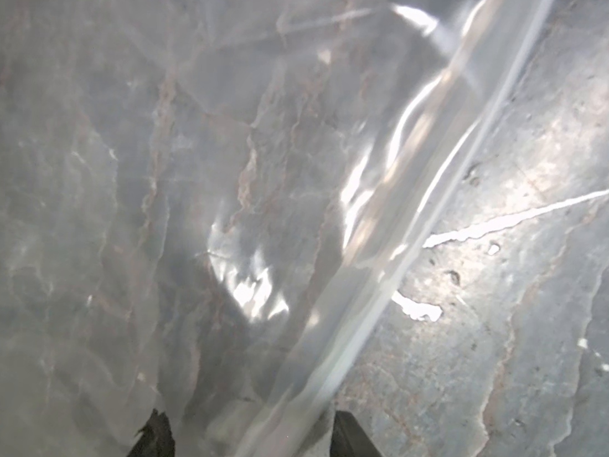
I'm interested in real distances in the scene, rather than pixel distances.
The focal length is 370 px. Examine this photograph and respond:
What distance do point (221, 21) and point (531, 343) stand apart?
0.347 ft

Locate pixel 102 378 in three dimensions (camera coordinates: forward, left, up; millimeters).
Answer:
(92, 54, -37)

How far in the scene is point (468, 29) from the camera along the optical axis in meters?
0.085

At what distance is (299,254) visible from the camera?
0.300 ft

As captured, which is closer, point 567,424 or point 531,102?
point 531,102

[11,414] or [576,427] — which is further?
[576,427]

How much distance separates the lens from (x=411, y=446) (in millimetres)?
107

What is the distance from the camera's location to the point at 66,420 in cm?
9.3

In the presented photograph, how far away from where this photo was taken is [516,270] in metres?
0.100

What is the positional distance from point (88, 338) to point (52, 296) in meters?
0.013

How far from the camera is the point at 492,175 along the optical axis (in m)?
0.093

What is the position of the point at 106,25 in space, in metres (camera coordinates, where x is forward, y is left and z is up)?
(0.075, 0.043, 0.041)

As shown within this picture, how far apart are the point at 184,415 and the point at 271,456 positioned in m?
0.027

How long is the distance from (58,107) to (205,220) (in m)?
0.041

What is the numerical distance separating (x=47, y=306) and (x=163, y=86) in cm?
5.9

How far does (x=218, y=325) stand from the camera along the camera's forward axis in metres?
0.093

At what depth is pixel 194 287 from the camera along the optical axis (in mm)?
90

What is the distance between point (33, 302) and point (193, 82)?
65 millimetres

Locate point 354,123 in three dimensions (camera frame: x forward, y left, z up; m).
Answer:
(0.087, -0.011, 0.022)

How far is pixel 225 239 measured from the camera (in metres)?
0.088
